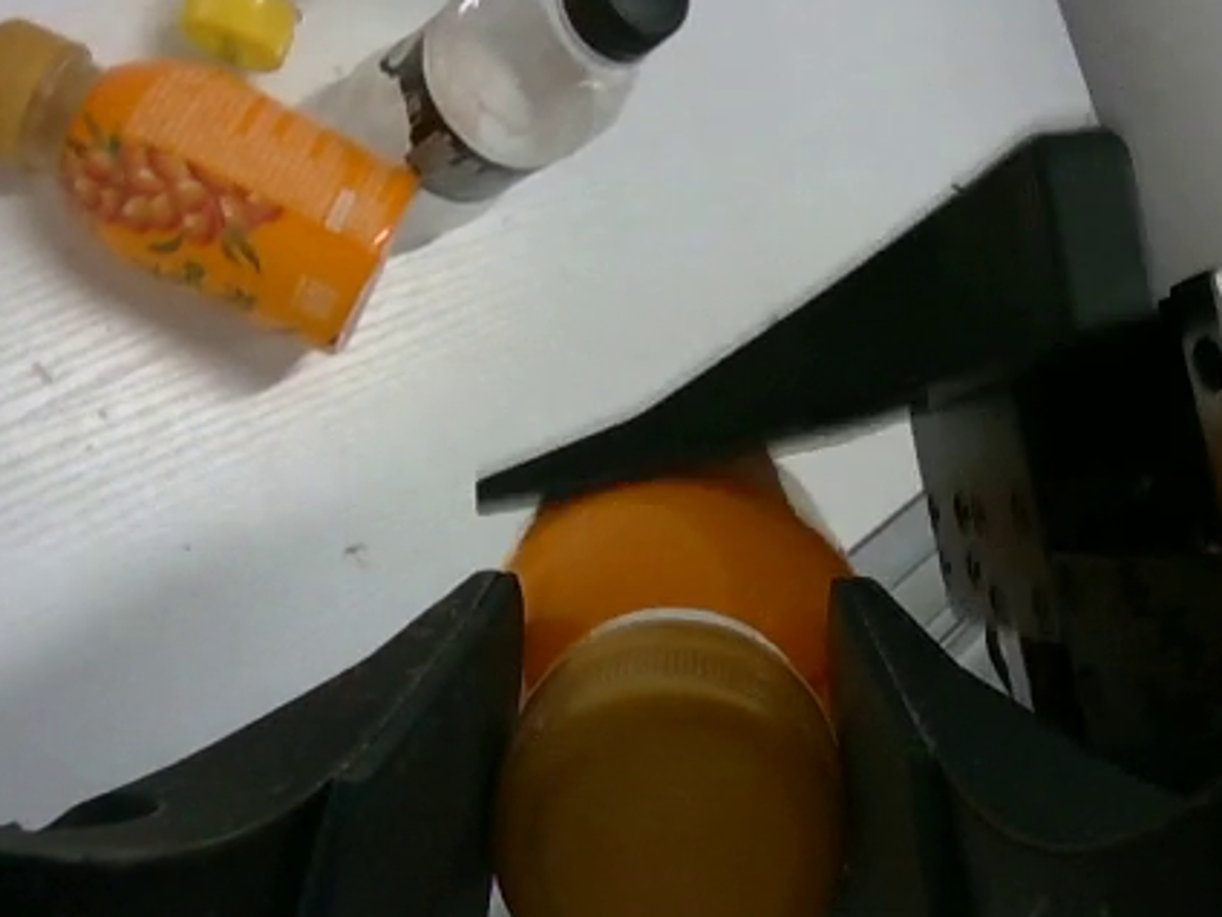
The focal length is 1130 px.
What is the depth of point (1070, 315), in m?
0.126
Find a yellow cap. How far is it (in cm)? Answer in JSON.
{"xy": [667, 860], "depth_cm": 11.4}
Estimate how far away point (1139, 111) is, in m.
0.746
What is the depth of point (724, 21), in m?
0.511
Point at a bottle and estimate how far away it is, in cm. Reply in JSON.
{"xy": [206, 183], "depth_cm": 30.4}
